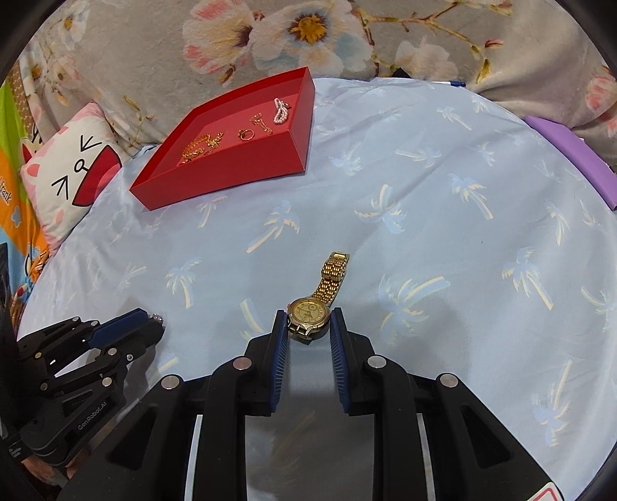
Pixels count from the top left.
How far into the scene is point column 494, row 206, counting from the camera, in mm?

156 mm, roughly.

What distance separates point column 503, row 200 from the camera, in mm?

Depth: 158 mm.

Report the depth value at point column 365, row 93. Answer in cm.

29.3 cm.

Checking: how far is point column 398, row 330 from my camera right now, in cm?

Estimated at 12.1 cm.

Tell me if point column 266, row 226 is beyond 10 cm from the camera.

Yes.

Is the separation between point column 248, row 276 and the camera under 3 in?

No.

